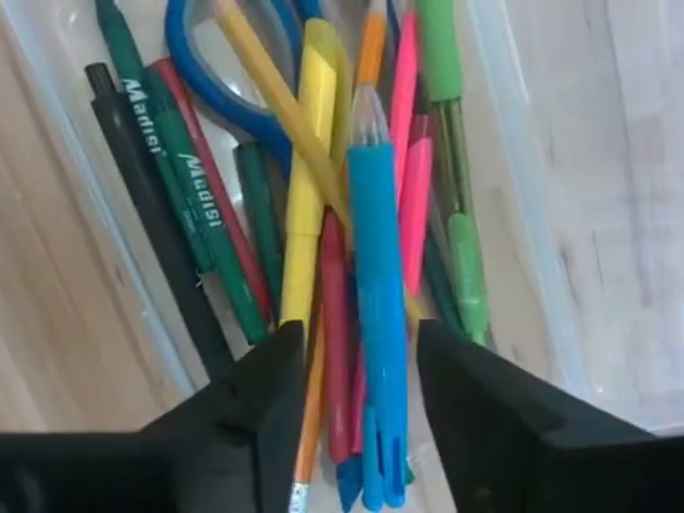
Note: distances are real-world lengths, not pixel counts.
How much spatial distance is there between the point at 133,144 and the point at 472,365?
0.370 ft

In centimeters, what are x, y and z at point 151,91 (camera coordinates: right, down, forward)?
(-5.6, -4.8, 13.2)

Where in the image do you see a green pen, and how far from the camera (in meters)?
[445, 128], 0.163 meters

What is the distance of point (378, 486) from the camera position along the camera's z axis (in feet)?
0.534

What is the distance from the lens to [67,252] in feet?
0.447

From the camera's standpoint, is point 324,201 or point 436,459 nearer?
point 324,201

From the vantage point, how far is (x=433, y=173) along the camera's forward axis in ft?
0.550

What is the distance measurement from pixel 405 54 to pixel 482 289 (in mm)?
89

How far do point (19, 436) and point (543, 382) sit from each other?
2.82 inches

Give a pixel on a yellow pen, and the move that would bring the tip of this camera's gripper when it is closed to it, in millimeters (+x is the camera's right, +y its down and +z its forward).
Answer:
(304, 207), offset (-17, -34, 35)

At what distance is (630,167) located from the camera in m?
0.226

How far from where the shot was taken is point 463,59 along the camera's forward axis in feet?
0.605

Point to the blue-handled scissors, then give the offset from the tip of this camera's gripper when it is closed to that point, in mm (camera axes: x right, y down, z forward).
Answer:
[240, 79], offset (-38, -77, 40)

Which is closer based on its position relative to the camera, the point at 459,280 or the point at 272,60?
the point at 272,60

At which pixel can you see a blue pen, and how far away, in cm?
(379, 285), 14.2 cm

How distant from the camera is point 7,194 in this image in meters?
0.129

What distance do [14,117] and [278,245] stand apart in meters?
0.086

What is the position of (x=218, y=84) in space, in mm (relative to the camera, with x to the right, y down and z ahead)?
(-37, -52, 138)

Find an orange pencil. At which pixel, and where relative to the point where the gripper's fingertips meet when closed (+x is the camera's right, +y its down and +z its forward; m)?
[369, 52], offset (0.004, -0.084, 0.038)

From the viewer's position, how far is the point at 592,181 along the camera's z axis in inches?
8.53

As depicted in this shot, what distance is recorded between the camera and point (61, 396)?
5.47 inches

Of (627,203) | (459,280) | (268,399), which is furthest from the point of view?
(627,203)
